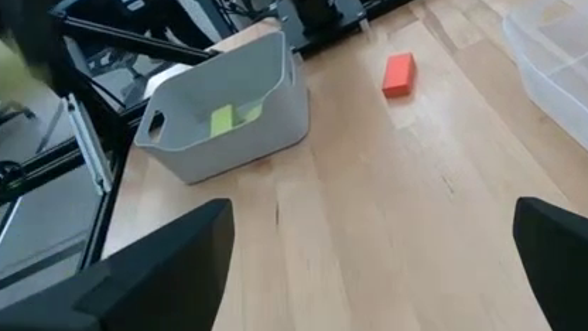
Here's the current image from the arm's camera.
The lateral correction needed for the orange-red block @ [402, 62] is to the right.
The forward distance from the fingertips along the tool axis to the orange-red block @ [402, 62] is 17.2 inches.
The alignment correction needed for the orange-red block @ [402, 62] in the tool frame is 2.5 inches to the right and 2.1 inches down.
